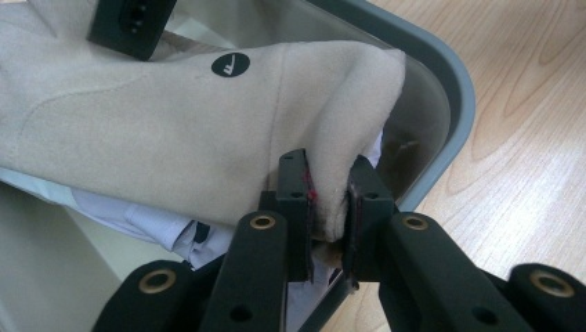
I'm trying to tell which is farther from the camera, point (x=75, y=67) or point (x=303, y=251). point (x=75, y=67)
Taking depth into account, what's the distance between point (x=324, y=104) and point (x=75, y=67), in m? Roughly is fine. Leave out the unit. 0.09
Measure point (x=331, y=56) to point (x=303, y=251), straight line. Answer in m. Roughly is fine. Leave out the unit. 0.07
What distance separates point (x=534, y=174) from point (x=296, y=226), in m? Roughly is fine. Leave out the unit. 0.17
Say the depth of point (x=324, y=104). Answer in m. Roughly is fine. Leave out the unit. 0.10
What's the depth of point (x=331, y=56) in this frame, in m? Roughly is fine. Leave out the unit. 0.11
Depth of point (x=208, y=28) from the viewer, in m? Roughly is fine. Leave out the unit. 0.25
